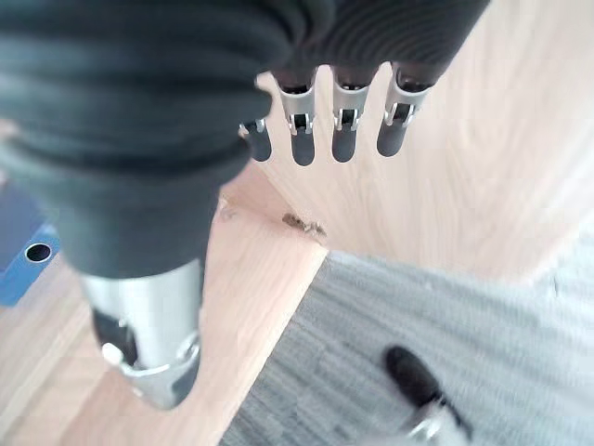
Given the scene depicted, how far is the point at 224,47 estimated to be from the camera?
5.4cm

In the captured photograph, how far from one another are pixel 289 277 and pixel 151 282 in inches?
24.61

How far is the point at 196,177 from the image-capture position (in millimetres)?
67

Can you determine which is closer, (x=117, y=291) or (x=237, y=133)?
(x=237, y=133)

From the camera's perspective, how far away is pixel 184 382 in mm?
145

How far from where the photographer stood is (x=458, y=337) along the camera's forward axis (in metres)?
0.612

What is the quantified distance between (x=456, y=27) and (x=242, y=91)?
0.056 m

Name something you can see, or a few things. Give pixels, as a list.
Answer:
- blue folder [19, 252]

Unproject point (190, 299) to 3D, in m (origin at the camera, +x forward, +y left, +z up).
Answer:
(0.117, 0.037, -0.025)

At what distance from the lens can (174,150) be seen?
62mm

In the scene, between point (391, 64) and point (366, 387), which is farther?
point (366, 387)

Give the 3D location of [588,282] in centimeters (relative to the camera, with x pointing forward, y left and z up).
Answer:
(58.4, -61.6, -9.0)

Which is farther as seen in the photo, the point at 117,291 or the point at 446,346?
the point at 446,346

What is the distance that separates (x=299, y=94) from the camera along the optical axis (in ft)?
0.439

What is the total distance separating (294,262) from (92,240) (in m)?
0.651

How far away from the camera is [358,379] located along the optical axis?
63.1cm

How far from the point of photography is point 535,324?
583 mm
